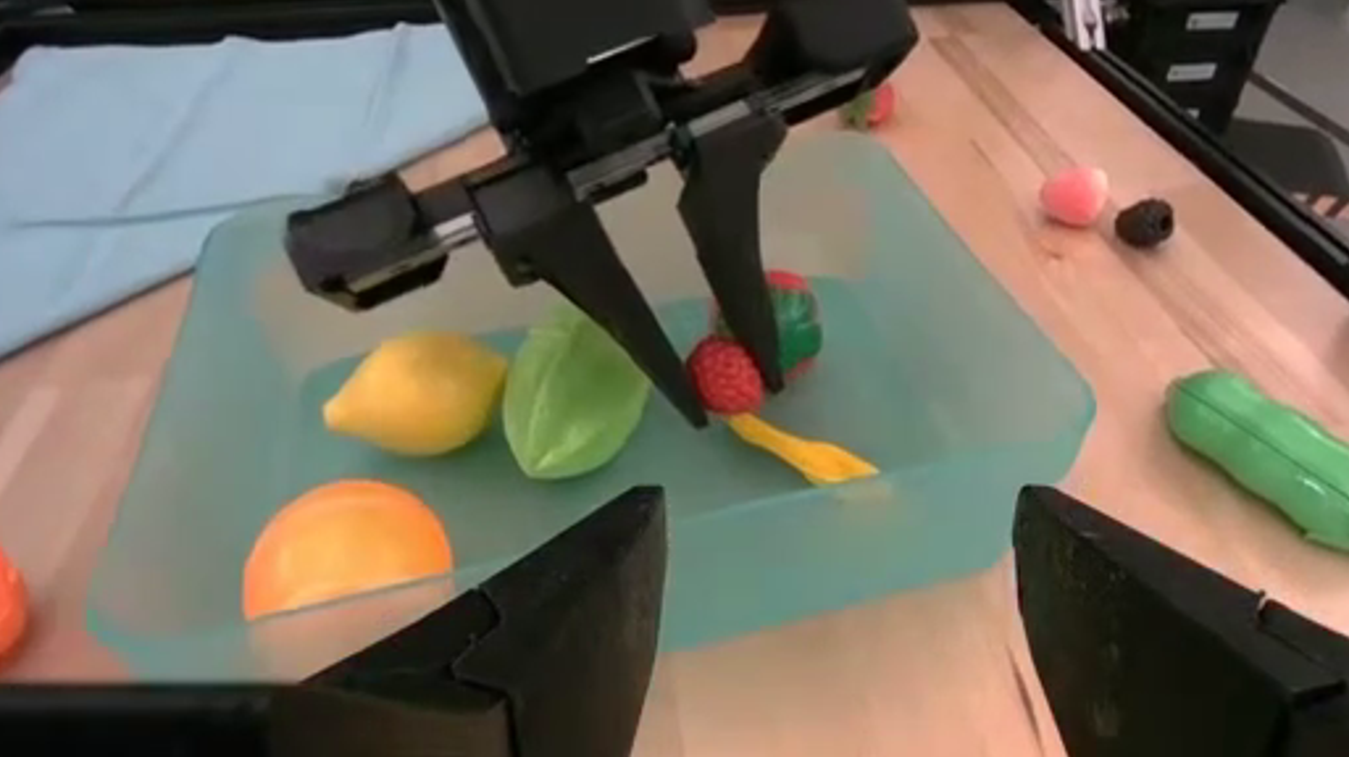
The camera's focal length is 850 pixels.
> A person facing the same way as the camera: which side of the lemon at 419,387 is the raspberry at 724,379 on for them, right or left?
right
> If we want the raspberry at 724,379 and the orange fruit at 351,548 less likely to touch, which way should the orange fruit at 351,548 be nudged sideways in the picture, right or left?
left
